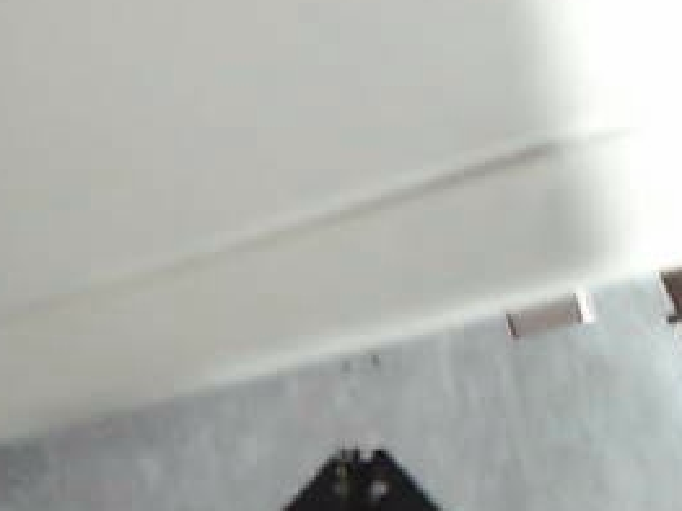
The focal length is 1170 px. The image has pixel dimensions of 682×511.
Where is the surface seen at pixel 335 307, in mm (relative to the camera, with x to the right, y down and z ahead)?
(0, 5, 114)

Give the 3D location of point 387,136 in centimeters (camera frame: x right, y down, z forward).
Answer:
(0.4, -1.1, 10.6)

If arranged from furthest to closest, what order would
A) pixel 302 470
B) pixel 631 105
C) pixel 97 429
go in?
pixel 302 470
pixel 97 429
pixel 631 105

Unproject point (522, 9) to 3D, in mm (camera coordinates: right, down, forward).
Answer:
(15, -21, 100)

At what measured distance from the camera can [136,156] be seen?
0.386 ft

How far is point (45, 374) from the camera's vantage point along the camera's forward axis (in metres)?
0.129

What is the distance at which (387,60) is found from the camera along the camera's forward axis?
0.105 meters

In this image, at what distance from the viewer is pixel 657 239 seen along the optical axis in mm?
105

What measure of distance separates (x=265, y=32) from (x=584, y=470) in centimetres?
56.6

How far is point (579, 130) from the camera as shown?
0.329ft

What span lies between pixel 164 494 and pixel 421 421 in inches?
6.85

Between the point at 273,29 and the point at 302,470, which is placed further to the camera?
the point at 302,470

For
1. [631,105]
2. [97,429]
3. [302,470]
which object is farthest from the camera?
[302,470]

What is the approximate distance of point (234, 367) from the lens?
120 mm

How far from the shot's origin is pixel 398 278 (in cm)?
11.1

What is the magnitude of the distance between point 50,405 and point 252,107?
0.142 feet

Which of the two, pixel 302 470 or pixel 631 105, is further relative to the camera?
pixel 302 470

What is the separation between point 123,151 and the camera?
0.118m

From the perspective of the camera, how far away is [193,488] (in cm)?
35.6
